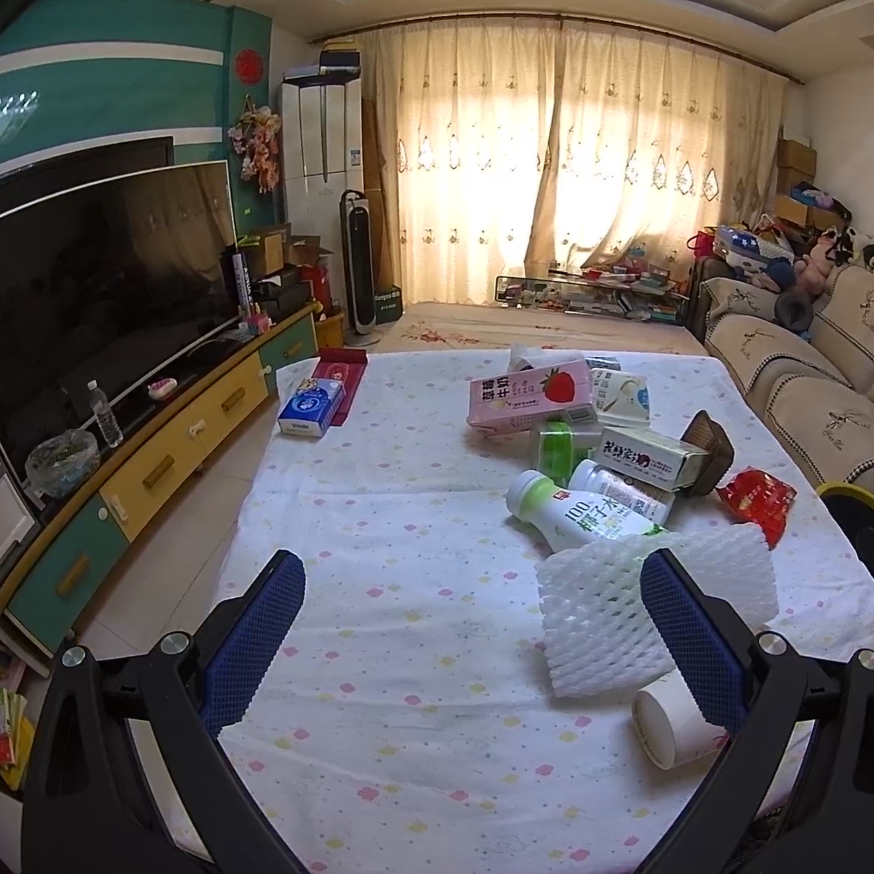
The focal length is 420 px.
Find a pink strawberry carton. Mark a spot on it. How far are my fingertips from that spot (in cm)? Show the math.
Where the fingertips would meet: at (466, 551), depth ~ 13.1 cm
Pink strawberry carton: at (510, 402), depth ~ 40.2 cm
Forward = object depth - fingertip depth = 40.2 - 13.1 = 27.1 cm
Right of the fingertips ~ 4.2 cm
Down from the fingertips ~ -7.5 cm
Straight-line distance = sqrt(forward**2 + right**2 + down**2) = sqrt(27.1**2 + 4.2**2 + (-7.5)**2) = 28.4 cm
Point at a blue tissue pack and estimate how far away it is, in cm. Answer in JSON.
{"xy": [308, 411], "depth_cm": 43.1}
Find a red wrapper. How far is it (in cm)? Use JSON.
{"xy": [757, 496], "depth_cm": 34.3}
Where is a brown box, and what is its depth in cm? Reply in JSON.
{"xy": [786, 208], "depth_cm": 174.2}
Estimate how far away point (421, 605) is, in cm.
27.5
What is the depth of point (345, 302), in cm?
247.8
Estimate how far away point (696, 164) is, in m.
2.057
